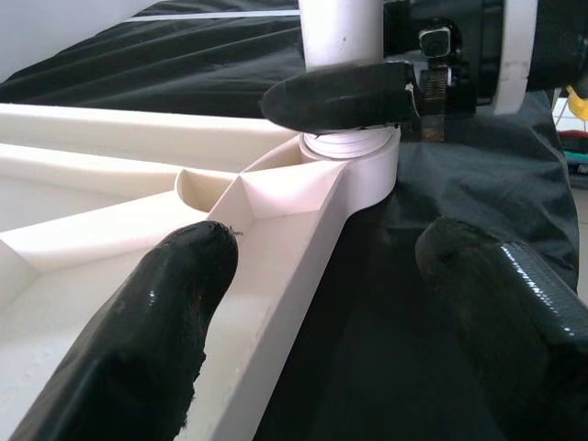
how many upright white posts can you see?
there's just one.
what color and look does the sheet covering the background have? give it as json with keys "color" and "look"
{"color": "black", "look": "wrinkled"}
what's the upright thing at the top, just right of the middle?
it's a white cylindrical post, like a leg.
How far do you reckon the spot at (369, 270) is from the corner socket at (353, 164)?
5.3 centimeters
